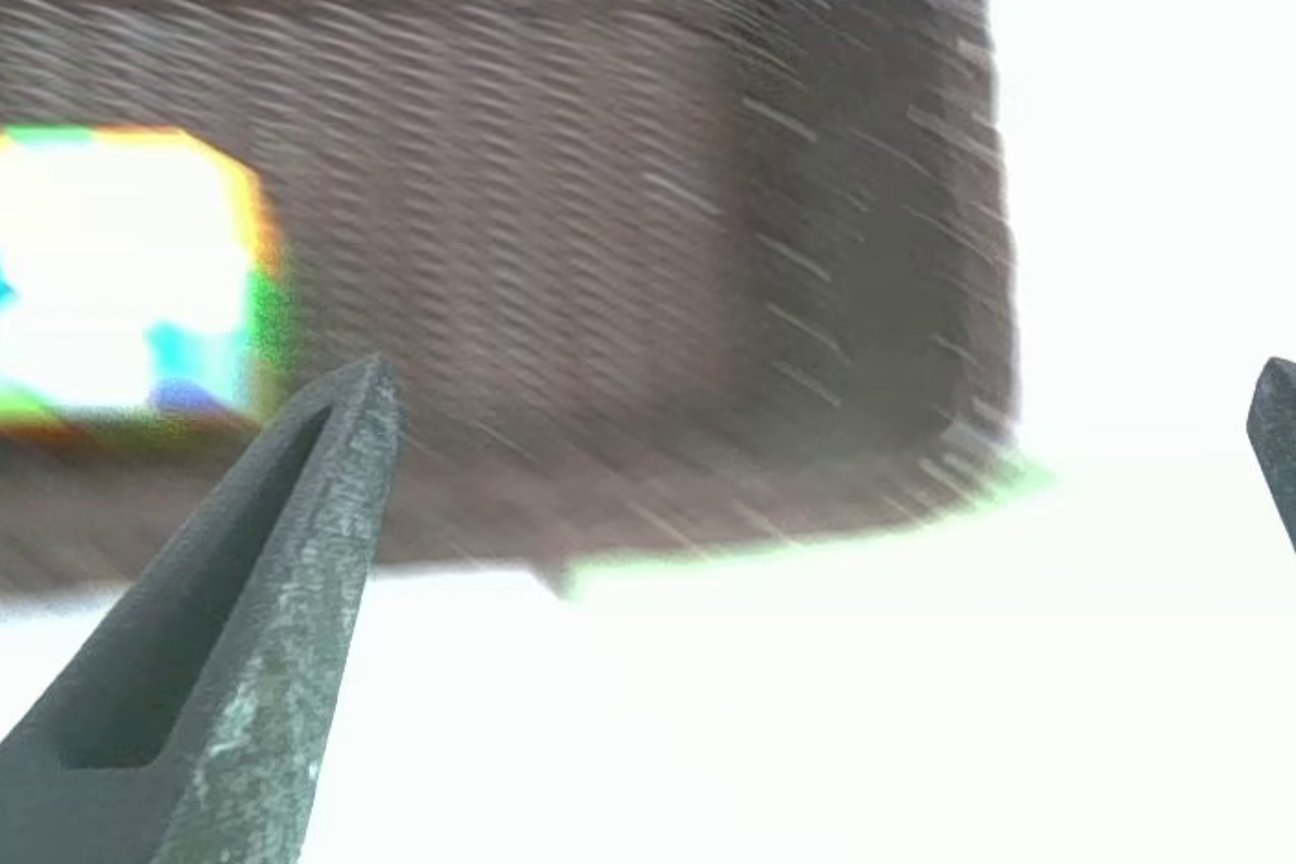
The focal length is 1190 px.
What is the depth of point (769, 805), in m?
0.327
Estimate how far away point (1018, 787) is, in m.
0.342
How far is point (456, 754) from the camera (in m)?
0.315
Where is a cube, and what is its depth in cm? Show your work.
Position in the image: (80, 279)
Opposite edges: (89, 444), (95, 127)
Size in the image = sqrt((95 - 89)**2 + (444 - 127)**2) = 317 px
Real size ~ 7.1 cm
Depth = focal length * real size / size in the image = 1190 * 7.1 / 317 = 26.7 cm
